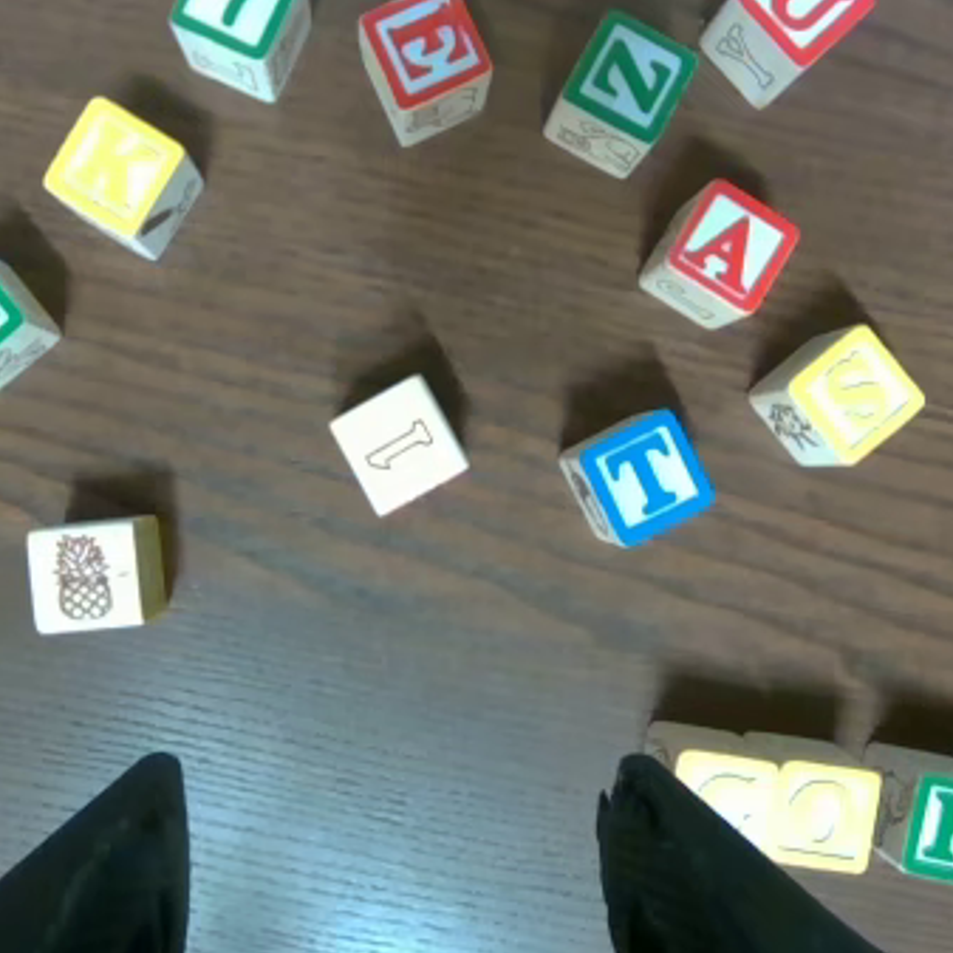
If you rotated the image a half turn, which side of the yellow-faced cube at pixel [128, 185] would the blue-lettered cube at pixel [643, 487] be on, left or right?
Left
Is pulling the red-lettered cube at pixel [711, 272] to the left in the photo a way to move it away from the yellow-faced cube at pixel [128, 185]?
No
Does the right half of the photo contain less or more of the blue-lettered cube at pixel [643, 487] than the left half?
More
